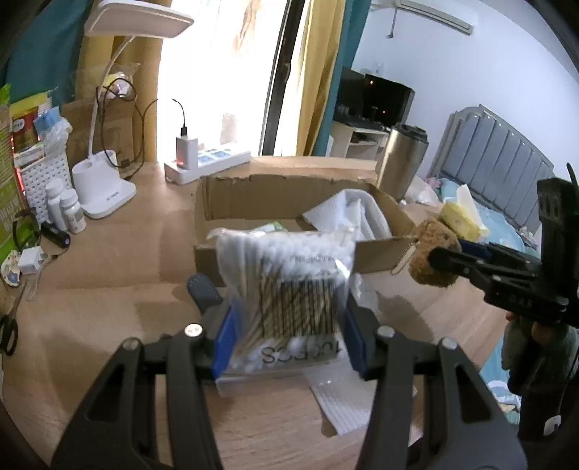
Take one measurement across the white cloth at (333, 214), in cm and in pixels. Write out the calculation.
Actual size ≈ 11.6 cm
Opposite edges: (303, 214), (383, 214)
Apparent size = 383 − 303 = 80 px
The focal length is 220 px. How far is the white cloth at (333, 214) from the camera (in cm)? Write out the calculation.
Depth = focal length × actual size ÷ apparent size = 220 × 11.6 ÷ 80 = 31.9 cm
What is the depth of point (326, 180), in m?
0.31
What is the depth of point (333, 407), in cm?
14.0
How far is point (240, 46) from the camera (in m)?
1.14
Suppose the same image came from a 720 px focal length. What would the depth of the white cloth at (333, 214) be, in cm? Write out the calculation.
Depth = focal length × actual size ÷ apparent size = 720 × 11.6 ÷ 80 = 104.4 cm
